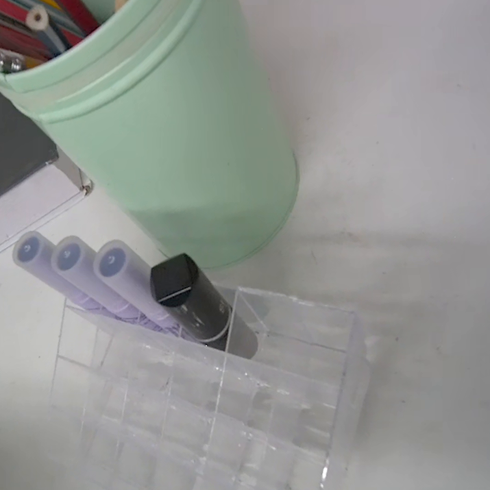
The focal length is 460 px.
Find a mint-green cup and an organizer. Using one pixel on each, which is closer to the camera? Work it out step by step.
Mint-green cup: pixel (154, 102), depth ≈ 17.6 cm
Organizer: pixel (213, 436), depth ≈ 24.5 cm
Depths: 17.6 < 24.5
Closer: mint-green cup
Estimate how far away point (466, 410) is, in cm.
20.4
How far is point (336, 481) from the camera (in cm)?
21.6
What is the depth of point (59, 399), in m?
0.300
